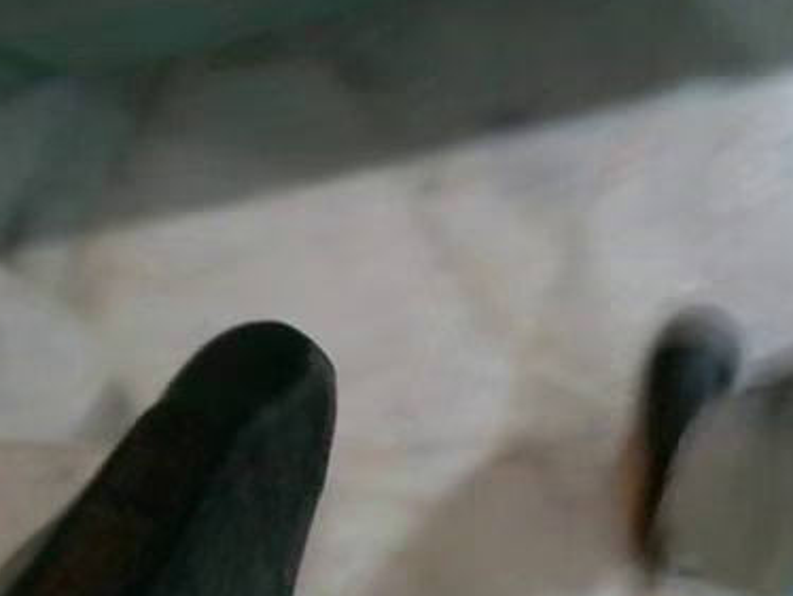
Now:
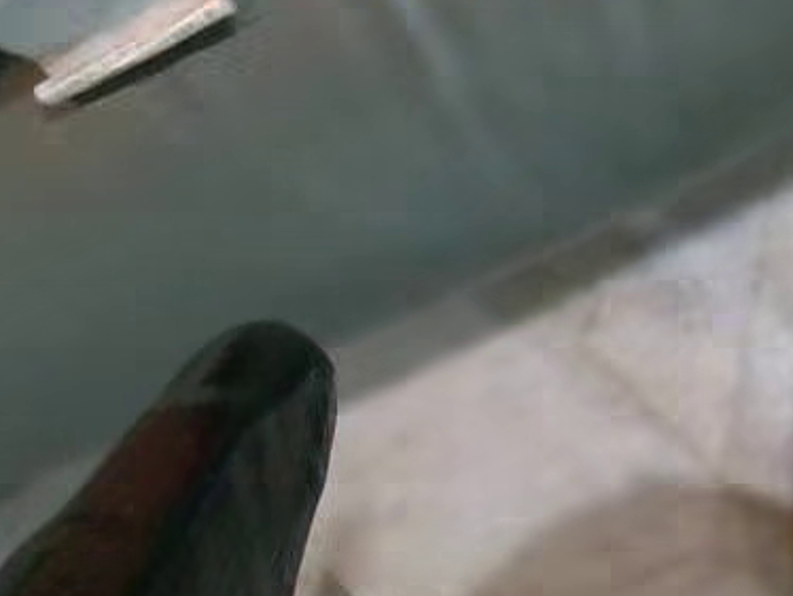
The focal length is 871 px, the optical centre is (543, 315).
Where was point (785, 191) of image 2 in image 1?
[646, 102]
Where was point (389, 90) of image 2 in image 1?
out of view
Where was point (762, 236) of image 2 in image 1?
[614, 140]
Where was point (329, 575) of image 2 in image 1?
[124, 381]
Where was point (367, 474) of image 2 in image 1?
[184, 287]
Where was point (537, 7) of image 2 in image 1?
out of view
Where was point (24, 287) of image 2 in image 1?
out of view
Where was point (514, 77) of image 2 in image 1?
out of view
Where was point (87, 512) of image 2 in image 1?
on the gripper
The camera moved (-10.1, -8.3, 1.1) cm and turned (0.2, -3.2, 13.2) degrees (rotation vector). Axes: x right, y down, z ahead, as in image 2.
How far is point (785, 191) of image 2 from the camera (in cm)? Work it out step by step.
Same point in image 1: (646, 102)
Lens distortion: small
Without the rotation = (646, 102) rotated by (-0.2, 3.2, -13.2) degrees = (644, 80)
Disparity in x = 644 − 785 = -141 px
Pixels from centre = 644 − 543 = 101 px
Depth = (focal length × move right − pixels from centre × move ahead) / disparity = (871 × (-10.1) − 101 × 1.1) / (-141) = (-8797.1 − 111.1) / (-141) = -8908.2 / (-141) = 63.2 cm
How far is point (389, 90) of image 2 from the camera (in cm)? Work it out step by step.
Same point in image 1: out of view, so can't triangulate
Depth by eye ≈ 21.9 cm
